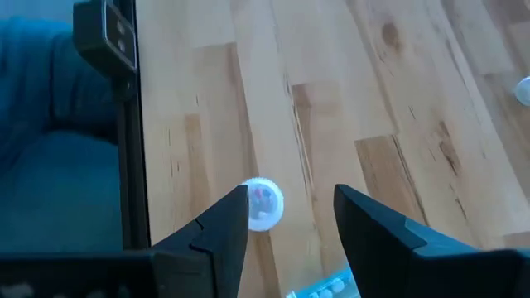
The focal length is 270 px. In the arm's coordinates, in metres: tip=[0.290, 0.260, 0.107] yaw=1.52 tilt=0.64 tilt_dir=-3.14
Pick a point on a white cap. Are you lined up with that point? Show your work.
White cap: at (264, 203)
Going straight down, the gripper lands at: (288, 210)
Offset right in the image: about -0.019 m
Offset up in the image: about 0.006 m
Image right, in the arm's axes = (cos(yaw), sin(yaw)) = (cos(1.52), sin(1.52)) = (0.051, 0.999)
Image up, in the arm's axes = (-sin(yaw), cos(yaw)) = (-0.999, 0.051)
Move = offset right * image right + offset up * image up = -0.019 * (0.051, 0.999) + 0.006 * (-0.999, 0.051) = (-0.007, -0.019) m
Target = tip + move = (0.290, 0.260) + (-0.007, -0.019) = (0.283, 0.241) m
Length of the move = sqrt((-0.007)^2 + (-0.019)^2) = 0.02025 m
Lined up (within 0.02 m)? 0.02025 >= 0.02, so no
